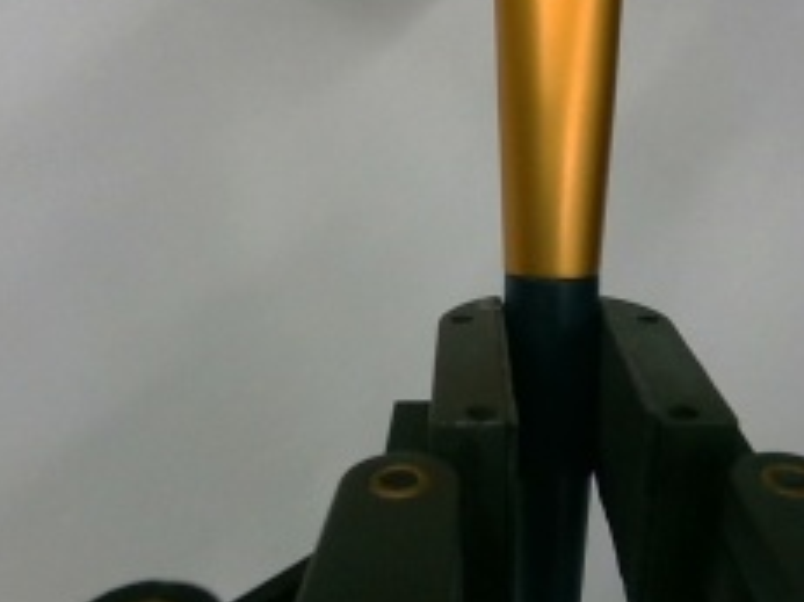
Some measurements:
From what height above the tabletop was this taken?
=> 17.8 centimeters
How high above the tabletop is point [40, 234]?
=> 0.0 centimeters
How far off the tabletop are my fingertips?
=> 6.9 centimeters
